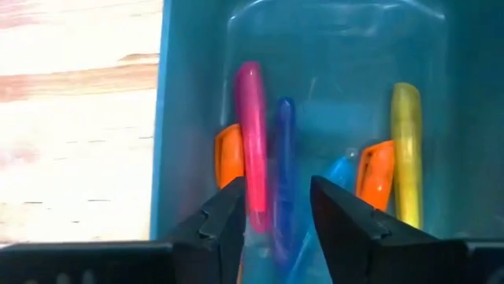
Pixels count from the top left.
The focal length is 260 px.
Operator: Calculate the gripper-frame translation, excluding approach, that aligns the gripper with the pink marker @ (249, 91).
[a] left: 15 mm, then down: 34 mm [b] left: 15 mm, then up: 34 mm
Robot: b
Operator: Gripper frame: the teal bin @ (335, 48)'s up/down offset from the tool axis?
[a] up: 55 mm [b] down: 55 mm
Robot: a
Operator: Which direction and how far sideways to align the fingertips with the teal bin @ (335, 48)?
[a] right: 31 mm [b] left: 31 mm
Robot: a
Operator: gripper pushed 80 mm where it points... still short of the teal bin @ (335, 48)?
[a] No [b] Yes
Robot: a
